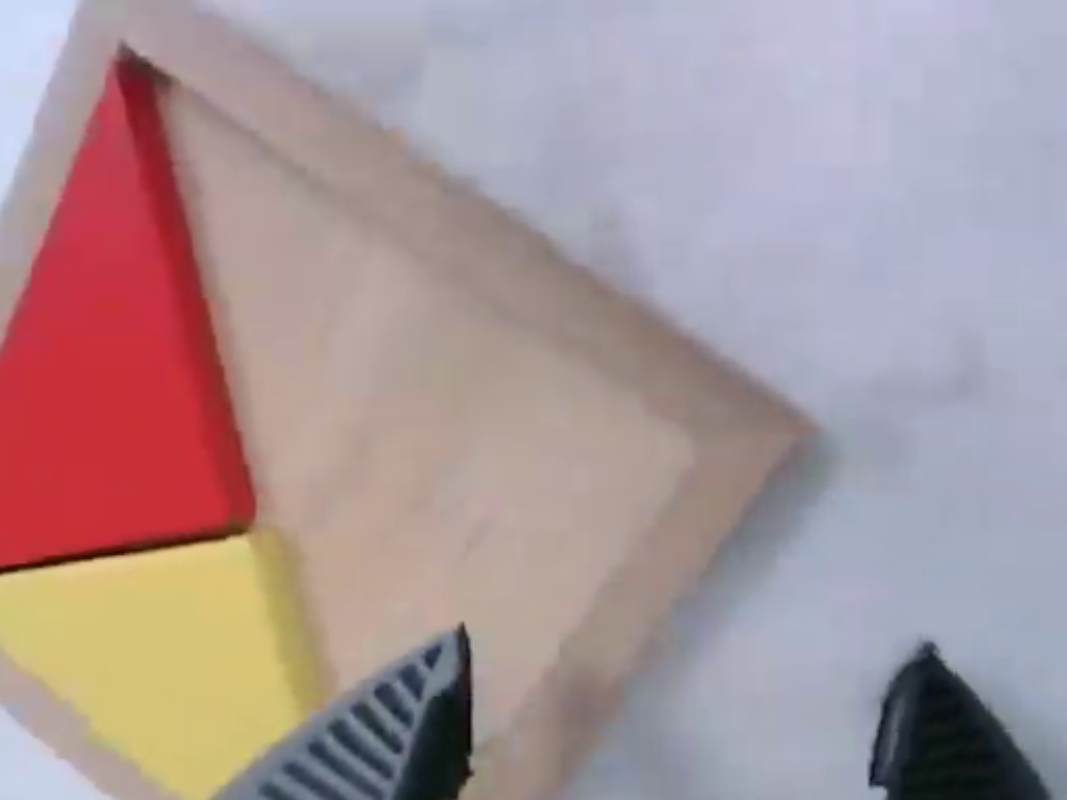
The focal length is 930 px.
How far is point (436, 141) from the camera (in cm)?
12.9
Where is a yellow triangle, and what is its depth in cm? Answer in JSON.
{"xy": [177, 647], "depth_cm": 16.0}
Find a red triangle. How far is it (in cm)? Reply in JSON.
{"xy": [102, 440], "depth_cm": 15.3}
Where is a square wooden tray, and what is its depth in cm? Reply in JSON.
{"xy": [489, 446], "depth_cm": 13.7}
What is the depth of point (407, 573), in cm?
14.6
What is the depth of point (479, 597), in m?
0.142
